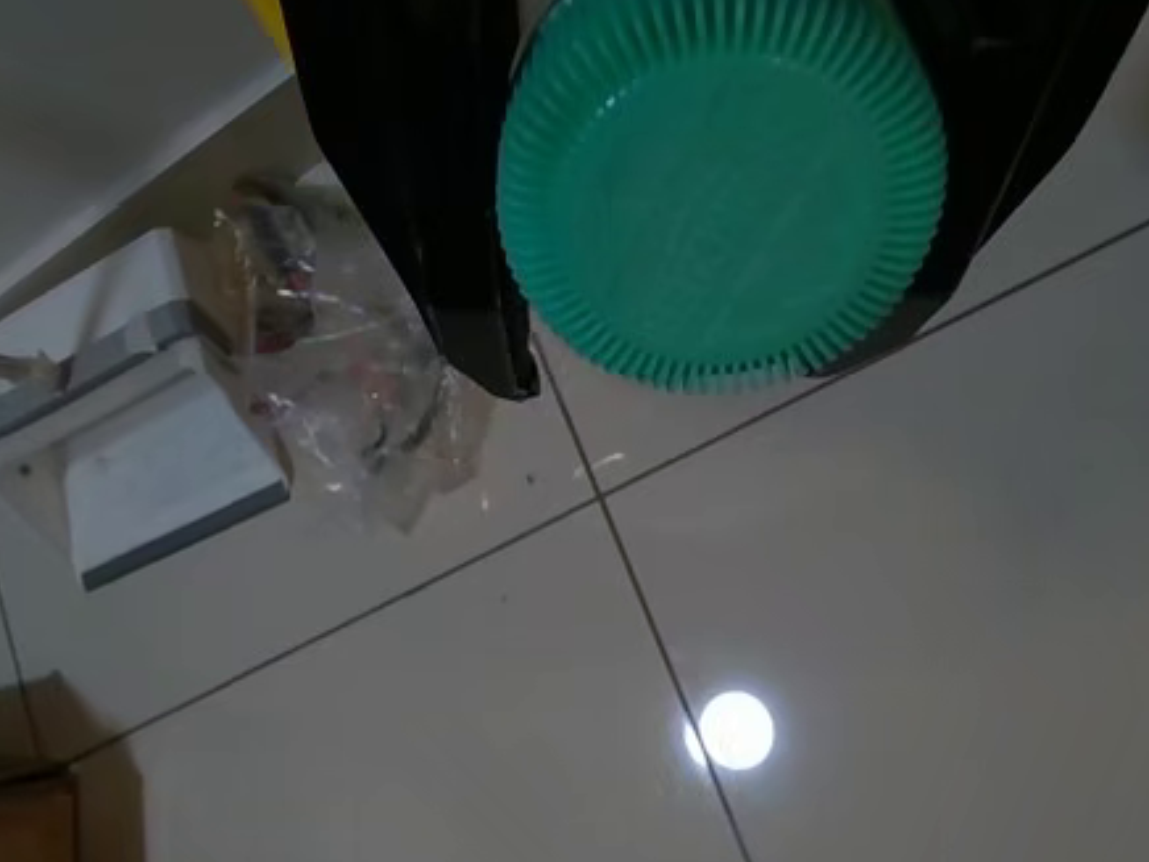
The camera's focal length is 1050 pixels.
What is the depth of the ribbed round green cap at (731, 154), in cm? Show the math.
Real size ≈ 2.8 cm
Edges: (502, 154), (944, 154)
Size in pixels = 944 - 502 = 442 px
Distance = focal length · real size / size in pixels = 1050 · 2.8 / 442 = 6.7 cm
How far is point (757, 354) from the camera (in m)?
0.074
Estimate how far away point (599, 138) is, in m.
0.064
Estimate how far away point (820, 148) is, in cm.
6.4
